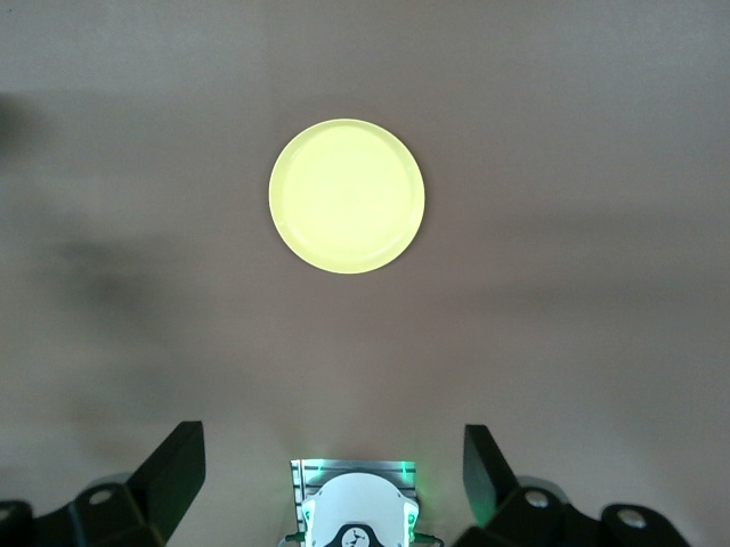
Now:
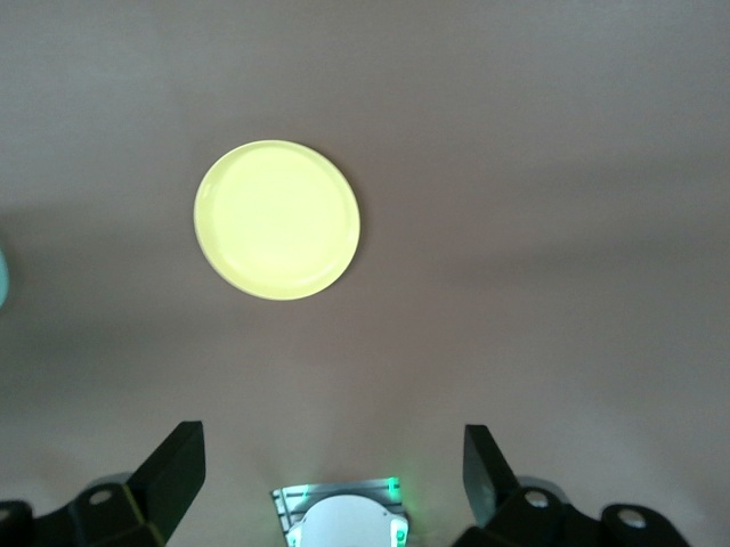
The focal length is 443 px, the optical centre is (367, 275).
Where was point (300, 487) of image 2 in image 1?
[318, 460]
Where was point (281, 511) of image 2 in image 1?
[296, 482]
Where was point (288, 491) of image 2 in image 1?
[306, 463]
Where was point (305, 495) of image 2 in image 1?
[320, 469]
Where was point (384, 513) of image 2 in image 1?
[398, 495]
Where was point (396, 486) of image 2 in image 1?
[410, 470]
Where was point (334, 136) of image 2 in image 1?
[413, 123]
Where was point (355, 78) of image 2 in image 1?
[441, 71]
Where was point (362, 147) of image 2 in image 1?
[437, 137]
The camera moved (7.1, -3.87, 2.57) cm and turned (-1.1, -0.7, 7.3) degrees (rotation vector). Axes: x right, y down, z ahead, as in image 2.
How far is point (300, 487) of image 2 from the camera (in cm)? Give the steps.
In image 1: (318, 460)
Lens distortion: small
Corrected for the turn = (318, 460) rotated by (1.1, 0.7, -7.3) degrees = (347, 454)
Disparity in x = 347 - 300 = 47 px
Pixels from centre = 347 - 367 = -20 px
Depth = (focal length × move right - pixels from centre × move ahead) / disparity = (443 × 7.1 - (-20) × 2.57) / 47 = (3145.3 - (-51.4)) / 47 = 3196.7 / 47 = 68.0 cm
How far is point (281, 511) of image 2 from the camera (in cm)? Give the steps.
In image 1: (296, 482)
Lens distortion: small
Corrected for the turn = (296, 482) rotated by (1.1, 0.7, -7.3) degrees = (328, 478)
Disparity in x = 328 - 281 = 47 px
Pixels from centre = 328 - 367 = -39 px
Depth = (focal length × move right - pixels from centre × move ahead) / disparity = (443 × 7.1 - (-39) × 2.57) / 47 = (3145.3 - (-100.23)) / 47 = 3245.53 / 47 = 69.1 cm
